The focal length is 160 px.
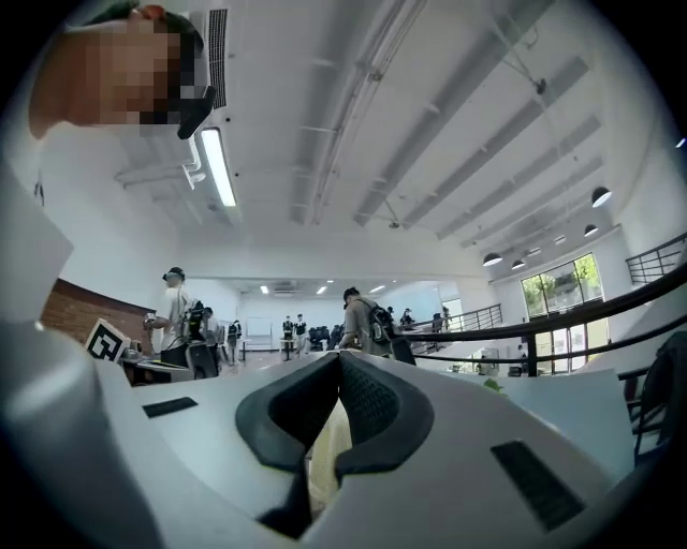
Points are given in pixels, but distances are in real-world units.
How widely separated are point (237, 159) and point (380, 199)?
268.8cm

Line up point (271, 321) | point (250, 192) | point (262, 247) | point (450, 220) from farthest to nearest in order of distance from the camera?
point (271, 321)
point (450, 220)
point (262, 247)
point (250, 192)

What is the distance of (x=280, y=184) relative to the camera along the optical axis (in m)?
2.529

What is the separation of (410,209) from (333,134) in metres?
2.931

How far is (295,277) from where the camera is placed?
10.428 feet

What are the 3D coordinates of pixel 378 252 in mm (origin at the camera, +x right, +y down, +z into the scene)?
(926, -484, 4020)

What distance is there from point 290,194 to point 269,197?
391 millimetres

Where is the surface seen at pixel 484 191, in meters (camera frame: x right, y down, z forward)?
(3.624, -2.039, 3.082)

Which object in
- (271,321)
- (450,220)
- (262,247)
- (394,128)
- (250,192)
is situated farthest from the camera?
(271,321)

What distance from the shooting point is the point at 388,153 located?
7.590ft

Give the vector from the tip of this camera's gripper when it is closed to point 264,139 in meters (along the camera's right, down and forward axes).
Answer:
(-1.028, -1.829, 1.605)

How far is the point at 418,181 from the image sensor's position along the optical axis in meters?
3.019

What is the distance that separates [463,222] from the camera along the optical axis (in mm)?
4064

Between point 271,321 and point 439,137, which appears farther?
point 271,321

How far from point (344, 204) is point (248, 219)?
209.7 cm

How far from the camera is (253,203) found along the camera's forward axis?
276.9 centimetres

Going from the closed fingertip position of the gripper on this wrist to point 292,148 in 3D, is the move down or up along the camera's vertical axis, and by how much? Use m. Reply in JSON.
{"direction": "up", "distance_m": 1.810}

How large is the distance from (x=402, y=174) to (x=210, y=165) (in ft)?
9.343

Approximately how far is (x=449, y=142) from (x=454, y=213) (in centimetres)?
242.6

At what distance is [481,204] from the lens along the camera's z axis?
3.463 metres

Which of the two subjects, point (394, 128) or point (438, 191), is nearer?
point (394, 128)

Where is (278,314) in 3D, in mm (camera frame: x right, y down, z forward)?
(-2402, 1644, 5868)

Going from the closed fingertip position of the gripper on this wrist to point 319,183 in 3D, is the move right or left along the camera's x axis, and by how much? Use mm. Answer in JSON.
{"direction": "left", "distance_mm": 359}

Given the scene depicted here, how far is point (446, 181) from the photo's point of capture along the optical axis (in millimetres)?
3007

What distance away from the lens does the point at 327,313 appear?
646.5 cm

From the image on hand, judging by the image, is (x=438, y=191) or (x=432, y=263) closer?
(x=438, y=191)

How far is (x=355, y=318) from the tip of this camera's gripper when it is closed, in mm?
1566
